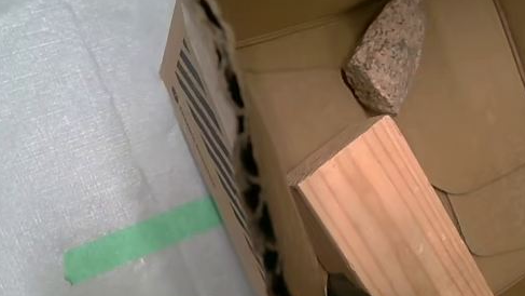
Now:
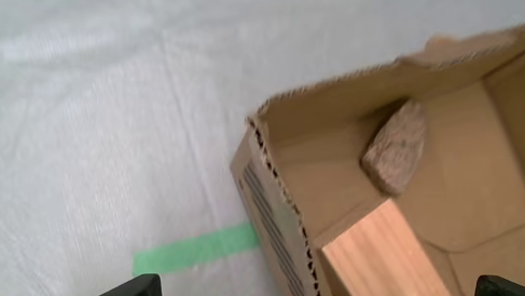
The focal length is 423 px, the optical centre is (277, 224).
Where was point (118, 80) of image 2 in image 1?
[9, 36]
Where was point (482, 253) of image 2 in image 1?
[488, 197]
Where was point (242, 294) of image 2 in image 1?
[204, 283]
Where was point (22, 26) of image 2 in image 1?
out of view
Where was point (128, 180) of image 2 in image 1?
[43, 162]
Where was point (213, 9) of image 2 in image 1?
out of view
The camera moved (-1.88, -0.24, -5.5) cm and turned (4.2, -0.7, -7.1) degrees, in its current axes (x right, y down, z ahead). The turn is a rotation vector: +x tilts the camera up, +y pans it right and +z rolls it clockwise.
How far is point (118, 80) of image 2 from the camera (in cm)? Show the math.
Match in image 1: (9, 36)
Lens distortion: small
With the camera's turn undone = (9, 36) rotated by (-4.2, 0.7, 7.1) degrees = (47, 43)
Parallax in x = 47 - 118 = -71 px
Pixels from centre = 47 - 277 = -230 px
Depth = (focal length * move right - pixels from centre * move ahead) / parallax = (423 * (-1.88) - (-230) * (-5.5)) / (-71) = (-795.24 - 1265) / (-71) = -2060.24 / (-71) = 29.0 cm
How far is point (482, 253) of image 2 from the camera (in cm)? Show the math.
Match in image 1: (488, 197)
Lens distortion: small
With the camera's turn undone = (488, 197) rotated by (-4.2, 0.7, 7.1) degrees = (494, 255)
Parallax in x = 494 - 482 = 12 px
Pixels from centre = 494 - 277 = 217 px
Depth = (focal length * move right - pixels from centre * move ahead) / parallax = (423 * (-1.88) - 217 * (-5.5)) / 12 = (-795.24 - (-1193.5)) / 12 = 398.26 / 12 = 33.2 cm
